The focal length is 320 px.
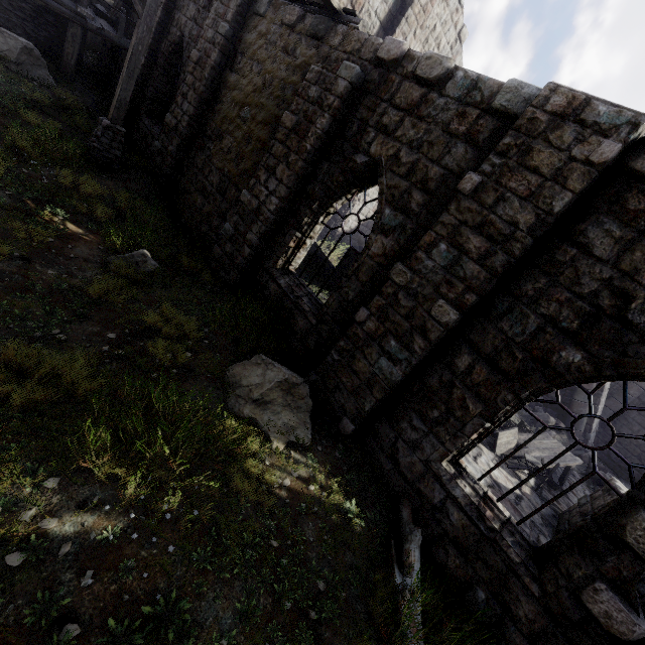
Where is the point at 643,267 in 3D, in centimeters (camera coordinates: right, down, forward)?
(387, -66, 389)

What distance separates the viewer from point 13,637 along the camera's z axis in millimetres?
2281

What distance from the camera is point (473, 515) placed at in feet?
15.8

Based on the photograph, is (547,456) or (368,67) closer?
(368,67)

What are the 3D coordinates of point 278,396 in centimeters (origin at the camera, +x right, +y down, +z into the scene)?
(-73, 123, 535)

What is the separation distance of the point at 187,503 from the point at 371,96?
7.45 metres

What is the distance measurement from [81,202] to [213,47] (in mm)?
5831

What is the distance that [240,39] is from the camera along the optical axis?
9.05 metres

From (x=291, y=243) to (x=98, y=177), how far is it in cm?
598

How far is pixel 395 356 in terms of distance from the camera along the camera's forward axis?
17.6ft

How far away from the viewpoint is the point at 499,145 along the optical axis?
461 cm

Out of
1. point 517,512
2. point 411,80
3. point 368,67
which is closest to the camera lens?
point 411,80

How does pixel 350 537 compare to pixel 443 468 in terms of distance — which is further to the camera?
pixel 443 468

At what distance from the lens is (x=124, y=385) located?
4305mm

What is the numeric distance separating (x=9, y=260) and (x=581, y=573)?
980 centimetres

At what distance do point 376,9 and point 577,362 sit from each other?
520 inches

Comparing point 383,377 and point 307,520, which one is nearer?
point 307,520

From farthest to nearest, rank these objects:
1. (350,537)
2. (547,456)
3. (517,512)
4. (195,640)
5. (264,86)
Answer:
1. (547,456)
2. (264,86)
3. (517,512)
4. (350,537)
5. (195,640)

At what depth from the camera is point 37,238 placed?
6.19 m

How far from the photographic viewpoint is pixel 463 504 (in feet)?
16.1

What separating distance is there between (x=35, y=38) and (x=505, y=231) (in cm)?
1945

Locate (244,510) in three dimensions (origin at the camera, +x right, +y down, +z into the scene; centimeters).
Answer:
(-94, 225, 386)

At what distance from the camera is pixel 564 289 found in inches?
170
